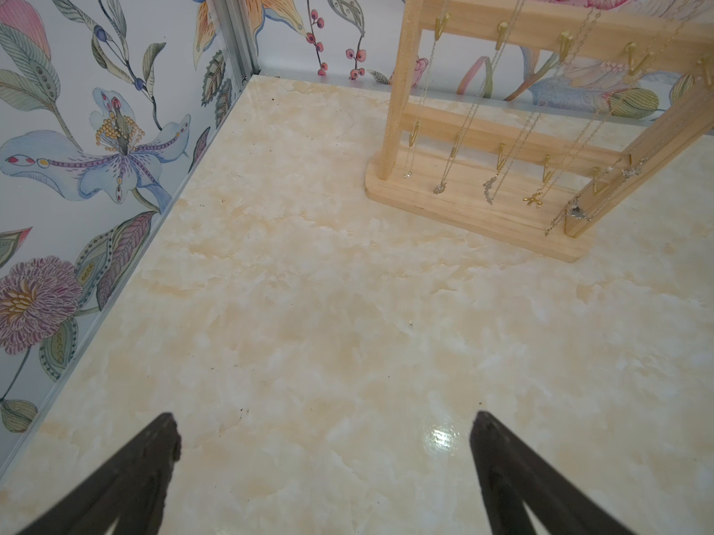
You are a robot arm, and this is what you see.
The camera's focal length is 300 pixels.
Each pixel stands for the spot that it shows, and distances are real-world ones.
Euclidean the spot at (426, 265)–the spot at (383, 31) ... 34.2 cm
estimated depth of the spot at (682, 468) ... 26.5 cm
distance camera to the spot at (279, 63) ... 51.0 cm
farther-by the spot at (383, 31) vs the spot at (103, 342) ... 16.2 cm
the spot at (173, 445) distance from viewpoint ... 8.9 cm
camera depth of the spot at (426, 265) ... 33.3 cm
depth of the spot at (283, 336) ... 29.1 cm
